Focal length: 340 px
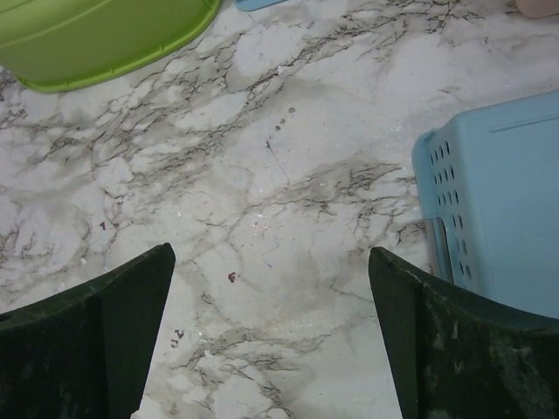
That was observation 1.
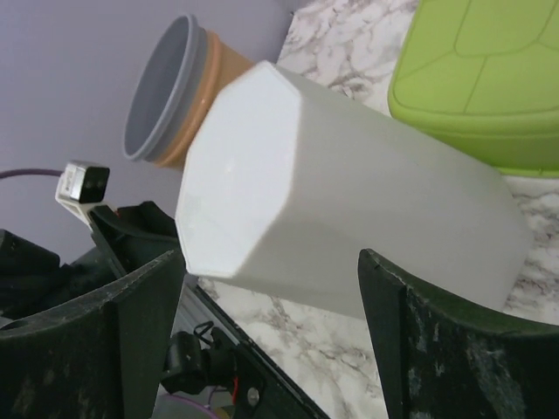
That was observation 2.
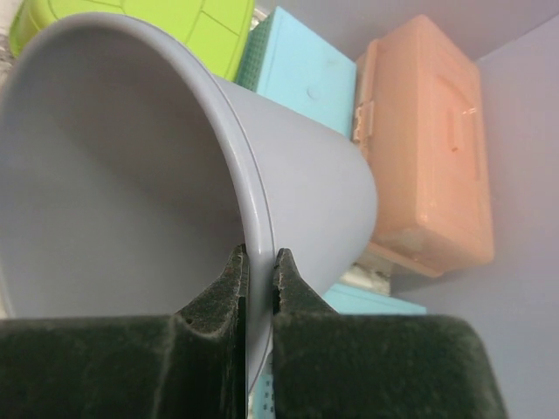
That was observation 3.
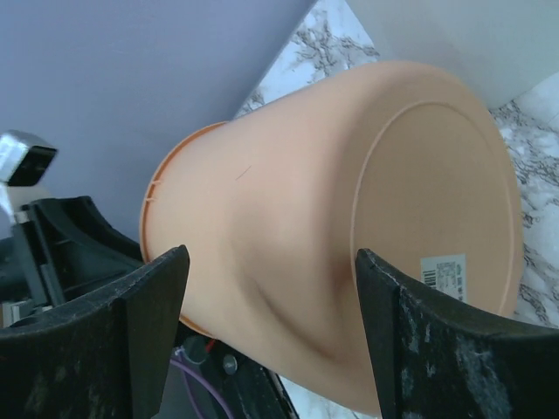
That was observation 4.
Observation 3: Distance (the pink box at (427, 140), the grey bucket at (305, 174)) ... 16.2 inches
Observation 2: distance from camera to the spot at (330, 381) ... 18.8 inches
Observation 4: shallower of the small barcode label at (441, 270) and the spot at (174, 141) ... the small barcode label at (441, 270)
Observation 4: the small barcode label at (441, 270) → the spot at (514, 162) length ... 8.3 inches
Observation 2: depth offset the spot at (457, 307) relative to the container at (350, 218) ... -5.1 inches
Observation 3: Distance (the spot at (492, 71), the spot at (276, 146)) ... 28.8 inches
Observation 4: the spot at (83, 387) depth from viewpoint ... 2.9 inches
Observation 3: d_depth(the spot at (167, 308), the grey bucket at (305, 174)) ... 2.2 inches
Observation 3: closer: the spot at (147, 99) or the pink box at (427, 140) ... the spot at (147, 99)
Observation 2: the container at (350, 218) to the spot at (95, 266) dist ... 10.8 inches
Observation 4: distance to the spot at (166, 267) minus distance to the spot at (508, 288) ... -3.8 inches
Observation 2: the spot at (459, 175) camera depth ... 11.4 inches
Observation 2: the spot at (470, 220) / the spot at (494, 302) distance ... 4.1 inches
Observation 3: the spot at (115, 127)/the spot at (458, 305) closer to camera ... the spot at (115, 127)
